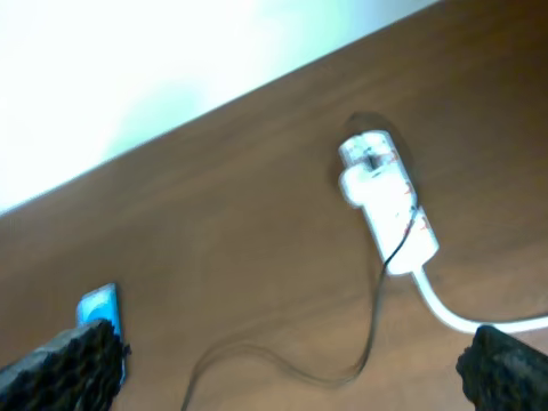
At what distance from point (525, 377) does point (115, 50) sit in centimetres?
60.1

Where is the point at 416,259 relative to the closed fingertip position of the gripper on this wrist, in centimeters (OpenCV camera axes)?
(17.7, 3.5, 37.1)

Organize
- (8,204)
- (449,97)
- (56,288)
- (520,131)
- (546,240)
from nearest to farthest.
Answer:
(546,240) → (520,131) → (449,97) → (56,288) → (8,204)

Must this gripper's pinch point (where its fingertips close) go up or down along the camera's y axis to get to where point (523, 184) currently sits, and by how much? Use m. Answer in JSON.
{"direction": "up", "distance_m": 0.063}

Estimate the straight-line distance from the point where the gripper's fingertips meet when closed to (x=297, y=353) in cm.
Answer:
44.0

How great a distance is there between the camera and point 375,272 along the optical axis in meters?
0.500

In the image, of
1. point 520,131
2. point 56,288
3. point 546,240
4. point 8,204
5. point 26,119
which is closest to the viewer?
point 546,240

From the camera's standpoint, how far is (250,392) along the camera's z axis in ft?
1.663

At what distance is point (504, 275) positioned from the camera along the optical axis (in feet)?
1.453

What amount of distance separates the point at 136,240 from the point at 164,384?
0.795 feet

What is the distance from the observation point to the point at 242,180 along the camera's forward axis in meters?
0.625

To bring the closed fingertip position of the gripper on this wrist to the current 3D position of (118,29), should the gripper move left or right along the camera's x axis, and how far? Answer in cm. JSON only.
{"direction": "left", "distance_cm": 21.5}

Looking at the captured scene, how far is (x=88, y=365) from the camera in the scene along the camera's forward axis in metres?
0.085

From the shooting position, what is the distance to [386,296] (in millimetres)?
485

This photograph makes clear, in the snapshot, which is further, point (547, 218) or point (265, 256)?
point (265, 256)

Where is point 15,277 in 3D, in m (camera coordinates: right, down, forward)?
(-0.493, 0.139, 0.734)

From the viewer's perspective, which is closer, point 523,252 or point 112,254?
point 523,252

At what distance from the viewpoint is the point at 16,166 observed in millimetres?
692

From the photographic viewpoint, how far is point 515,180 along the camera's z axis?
0.474m

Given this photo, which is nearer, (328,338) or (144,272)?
(328,338)

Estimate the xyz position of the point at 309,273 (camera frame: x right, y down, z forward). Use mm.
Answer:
(53, 98, 532)

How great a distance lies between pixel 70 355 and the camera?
0.259 feet

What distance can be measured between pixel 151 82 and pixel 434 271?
0.511 m

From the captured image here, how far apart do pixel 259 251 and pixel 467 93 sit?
39.5 centimetres

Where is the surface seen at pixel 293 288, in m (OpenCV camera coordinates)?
(0.030, 0.119, 0.533)

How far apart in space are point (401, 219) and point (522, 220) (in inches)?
5.99

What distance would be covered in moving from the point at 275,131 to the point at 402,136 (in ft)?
0.689
